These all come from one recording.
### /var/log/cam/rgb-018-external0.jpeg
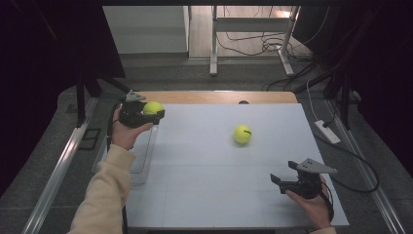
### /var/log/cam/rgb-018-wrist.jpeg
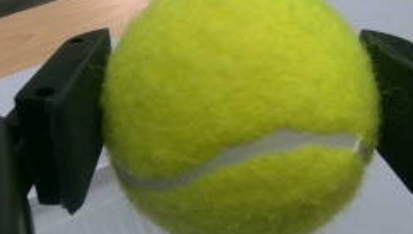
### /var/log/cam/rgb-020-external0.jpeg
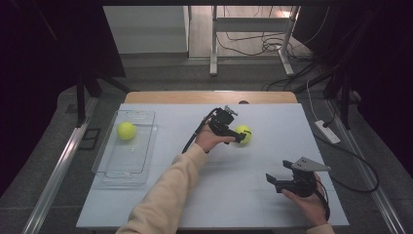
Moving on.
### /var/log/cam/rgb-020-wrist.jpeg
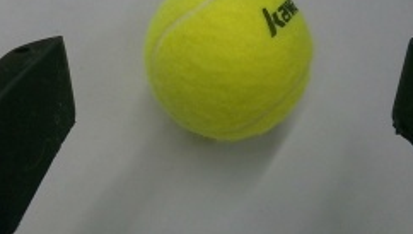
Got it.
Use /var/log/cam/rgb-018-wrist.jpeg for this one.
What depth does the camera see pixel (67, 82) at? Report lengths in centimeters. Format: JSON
{"answer_cm": 8}
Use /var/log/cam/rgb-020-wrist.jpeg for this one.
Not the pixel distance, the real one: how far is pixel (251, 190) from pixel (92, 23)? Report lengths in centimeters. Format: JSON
{"answer_cm": 11}
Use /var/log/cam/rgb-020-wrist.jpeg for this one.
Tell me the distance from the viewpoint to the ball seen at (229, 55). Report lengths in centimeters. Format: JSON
{"answer_cm": 12}
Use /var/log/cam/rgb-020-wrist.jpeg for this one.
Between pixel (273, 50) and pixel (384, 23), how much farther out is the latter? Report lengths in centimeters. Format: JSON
{"answer_cm": 9}
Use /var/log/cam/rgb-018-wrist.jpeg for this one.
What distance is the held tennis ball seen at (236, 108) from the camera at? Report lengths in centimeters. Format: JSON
{"answer_cm": 7}
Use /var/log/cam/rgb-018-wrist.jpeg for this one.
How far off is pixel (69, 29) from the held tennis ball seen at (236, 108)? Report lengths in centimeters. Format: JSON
{"answer_cm": 34}
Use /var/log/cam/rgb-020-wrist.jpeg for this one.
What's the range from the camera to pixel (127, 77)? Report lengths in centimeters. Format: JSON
{"answer_cm": 18}
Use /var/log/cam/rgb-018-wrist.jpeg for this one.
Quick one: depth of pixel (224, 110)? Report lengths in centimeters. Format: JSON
{"answer_cm": 7}
